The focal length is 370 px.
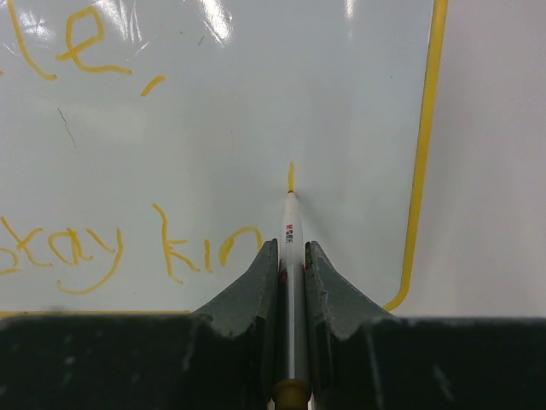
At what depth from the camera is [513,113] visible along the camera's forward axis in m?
0.356

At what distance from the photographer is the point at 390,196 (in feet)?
0.697

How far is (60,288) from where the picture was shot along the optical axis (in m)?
0.273

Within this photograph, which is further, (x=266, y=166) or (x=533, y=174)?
(x=533, y=174)

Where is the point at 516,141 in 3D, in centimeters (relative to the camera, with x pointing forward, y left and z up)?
(34.3, -23.8, 6.2)

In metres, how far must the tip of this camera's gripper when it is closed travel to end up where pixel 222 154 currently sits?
0.083

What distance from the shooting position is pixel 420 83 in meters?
0.180

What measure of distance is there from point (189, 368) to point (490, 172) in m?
0.363

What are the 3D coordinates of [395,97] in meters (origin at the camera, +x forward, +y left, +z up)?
(0.184, -0.063, 0.055)

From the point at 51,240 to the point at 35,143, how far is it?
0.226 ft

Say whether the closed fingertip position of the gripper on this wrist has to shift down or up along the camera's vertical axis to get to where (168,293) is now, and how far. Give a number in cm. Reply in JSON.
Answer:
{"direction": "down", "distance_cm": 4.5}

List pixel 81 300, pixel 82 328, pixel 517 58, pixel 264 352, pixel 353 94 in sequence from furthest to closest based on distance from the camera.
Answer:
pixel 517 58 > pixel 81 300 > pixel 353 94 > pixel 264 352 > pixel 82 328

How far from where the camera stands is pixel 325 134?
7.78 inches

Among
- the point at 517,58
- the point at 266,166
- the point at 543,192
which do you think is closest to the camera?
the point at 266,166

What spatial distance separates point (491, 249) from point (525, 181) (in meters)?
0.080

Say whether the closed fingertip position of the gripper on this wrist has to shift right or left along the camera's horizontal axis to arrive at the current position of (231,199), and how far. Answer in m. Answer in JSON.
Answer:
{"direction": "left", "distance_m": 0.033}

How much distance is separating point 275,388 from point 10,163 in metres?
0.219

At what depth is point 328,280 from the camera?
100 millimetres

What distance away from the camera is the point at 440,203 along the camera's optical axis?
1.053 ft

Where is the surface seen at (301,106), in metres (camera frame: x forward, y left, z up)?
(0.191, -0.015, 0.051)

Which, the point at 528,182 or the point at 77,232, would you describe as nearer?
the point at 77,232

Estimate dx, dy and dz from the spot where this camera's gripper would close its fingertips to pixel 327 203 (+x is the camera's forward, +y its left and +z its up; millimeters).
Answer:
(69, -24, 18)

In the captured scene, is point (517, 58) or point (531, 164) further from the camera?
point (517, 58)

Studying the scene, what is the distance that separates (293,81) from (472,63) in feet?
0.993

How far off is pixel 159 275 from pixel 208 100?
12.9cm

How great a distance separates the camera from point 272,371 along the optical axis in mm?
87

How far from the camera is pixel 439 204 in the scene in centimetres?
32.1
